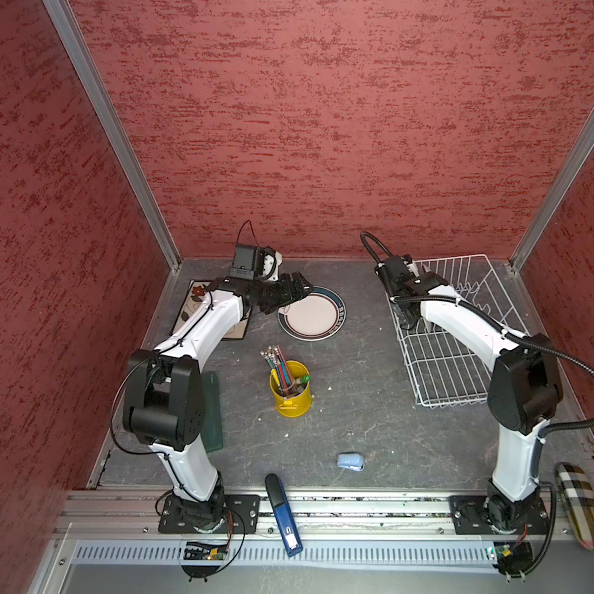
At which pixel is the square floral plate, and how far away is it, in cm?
(239, 330), 102.5 cm
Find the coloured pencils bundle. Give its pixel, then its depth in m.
(276, 361), 0.804 m
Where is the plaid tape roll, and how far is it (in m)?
(585, 511), 0.731 m
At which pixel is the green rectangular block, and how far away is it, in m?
(211, 440), 0.839 m
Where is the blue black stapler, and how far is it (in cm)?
(272, 481), 74.6 cm
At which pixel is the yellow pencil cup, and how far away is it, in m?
(292, 397), 0.803 m
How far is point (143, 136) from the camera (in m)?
0.95
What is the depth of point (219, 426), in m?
0.87
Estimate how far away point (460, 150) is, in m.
0.97
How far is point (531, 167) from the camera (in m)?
1.01
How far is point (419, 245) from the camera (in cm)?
123.5
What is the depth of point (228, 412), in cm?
90.1
